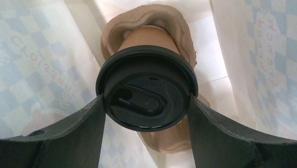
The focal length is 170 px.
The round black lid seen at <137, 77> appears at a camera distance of 12.7 centimetres.
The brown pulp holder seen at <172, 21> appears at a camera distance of 22.9 centimetres.
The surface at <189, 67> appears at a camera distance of 13.5 centimetres.
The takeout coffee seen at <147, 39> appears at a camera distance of 16.2 centimetres.
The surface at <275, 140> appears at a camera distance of 6.2 centimetres.
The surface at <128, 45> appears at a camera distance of 15.0 centimetres.
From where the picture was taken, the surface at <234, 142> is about 6.7 centimetres away.
